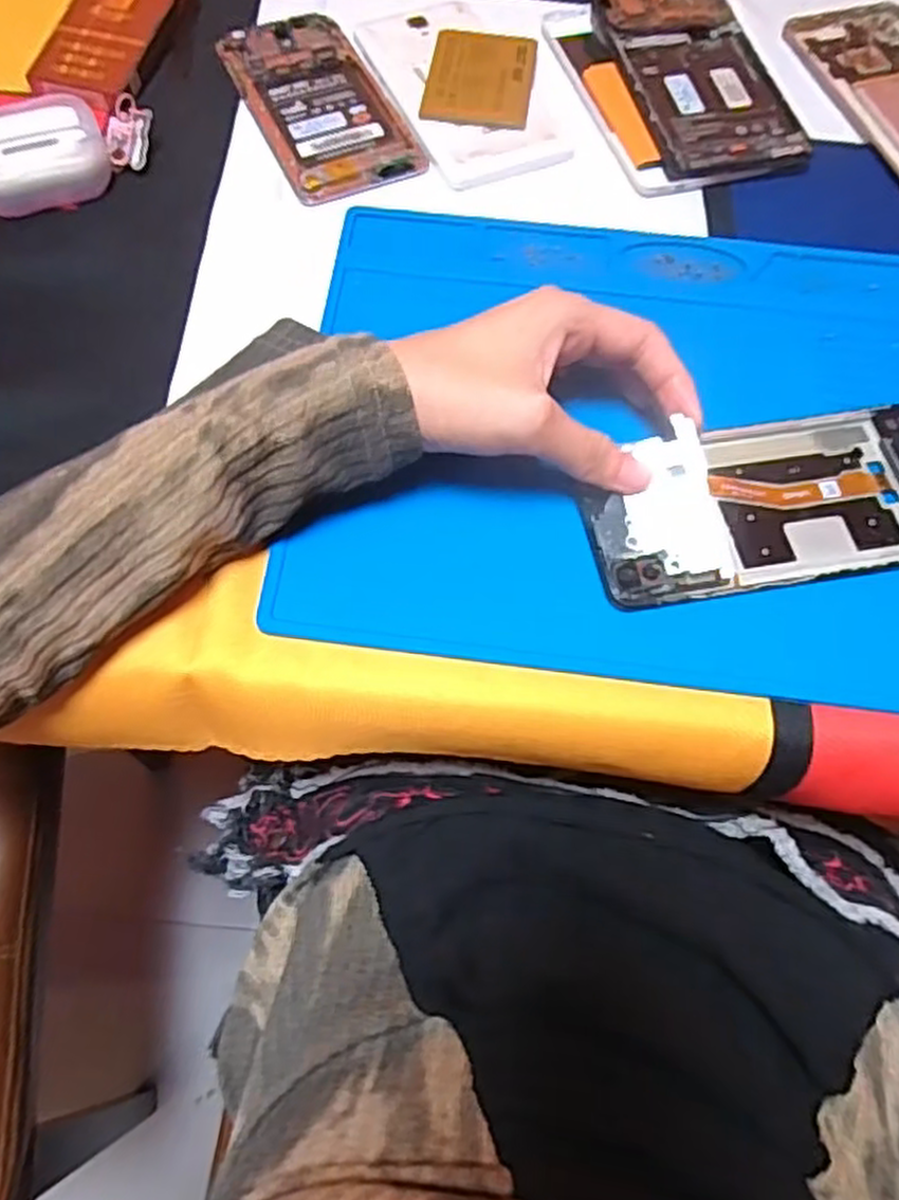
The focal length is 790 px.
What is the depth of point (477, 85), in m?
0.418
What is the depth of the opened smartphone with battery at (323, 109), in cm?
41.6
